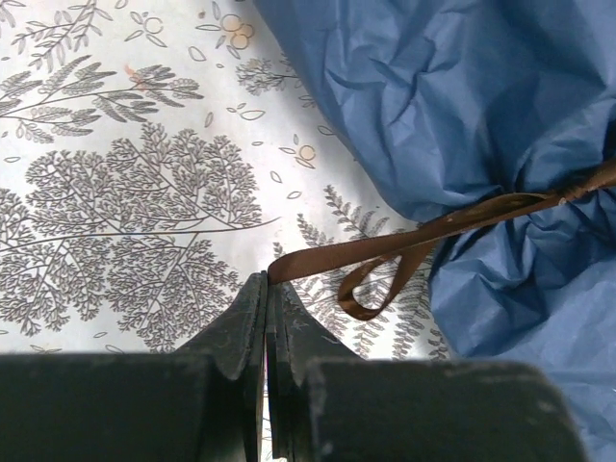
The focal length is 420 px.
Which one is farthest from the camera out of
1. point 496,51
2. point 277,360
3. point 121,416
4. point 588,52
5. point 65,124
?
point 65,124

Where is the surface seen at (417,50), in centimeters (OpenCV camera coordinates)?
(3.8, -6.3, 14.8)

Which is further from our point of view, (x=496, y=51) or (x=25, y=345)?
(x=25, y=345)

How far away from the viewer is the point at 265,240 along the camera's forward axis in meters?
0.20

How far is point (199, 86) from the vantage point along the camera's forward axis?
0.634 feet

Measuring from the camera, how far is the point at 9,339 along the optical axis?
7.02 inches

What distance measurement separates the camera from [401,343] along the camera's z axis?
8.19 inches

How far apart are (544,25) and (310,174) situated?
0.11 metres

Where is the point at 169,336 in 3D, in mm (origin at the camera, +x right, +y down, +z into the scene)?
(-65, 50, 190)

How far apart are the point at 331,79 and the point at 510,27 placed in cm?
5.9

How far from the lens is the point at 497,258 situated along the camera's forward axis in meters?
0.18

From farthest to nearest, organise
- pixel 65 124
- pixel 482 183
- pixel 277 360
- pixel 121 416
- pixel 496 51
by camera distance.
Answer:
pixel 65 124 → pixel 482 183 → pixel 496 51 → pixel 277 360 → pixel 121 416

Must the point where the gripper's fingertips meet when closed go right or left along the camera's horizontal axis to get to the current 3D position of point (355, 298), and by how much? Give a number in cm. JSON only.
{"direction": "right", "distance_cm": 3.6}

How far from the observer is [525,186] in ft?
0.53

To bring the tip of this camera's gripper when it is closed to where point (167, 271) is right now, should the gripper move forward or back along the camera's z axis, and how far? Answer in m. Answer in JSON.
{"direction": "forward", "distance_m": 0.042}

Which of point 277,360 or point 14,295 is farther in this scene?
point 14,295

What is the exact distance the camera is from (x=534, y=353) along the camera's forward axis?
17.5cm

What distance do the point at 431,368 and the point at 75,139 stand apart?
0.651 feet

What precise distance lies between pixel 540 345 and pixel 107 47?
231 millimetres

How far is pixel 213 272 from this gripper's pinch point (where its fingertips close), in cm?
5.5

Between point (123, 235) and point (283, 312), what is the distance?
0.12 m

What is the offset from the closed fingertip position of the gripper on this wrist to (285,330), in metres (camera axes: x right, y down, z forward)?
(0.008, 0.002, -0.057)

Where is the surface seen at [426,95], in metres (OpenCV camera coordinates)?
(0.043, -0.049, 0.153)

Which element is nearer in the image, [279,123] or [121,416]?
[121,416]

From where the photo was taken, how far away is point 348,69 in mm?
153

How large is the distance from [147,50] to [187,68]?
0.066 feet

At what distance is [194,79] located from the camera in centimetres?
19.3
